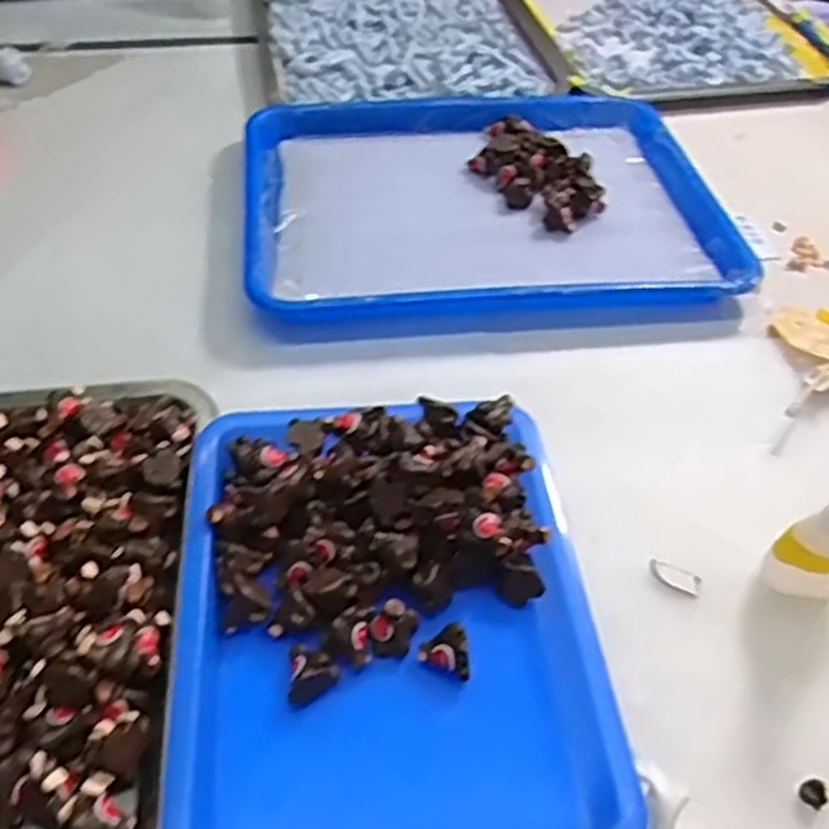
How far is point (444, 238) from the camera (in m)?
0.573
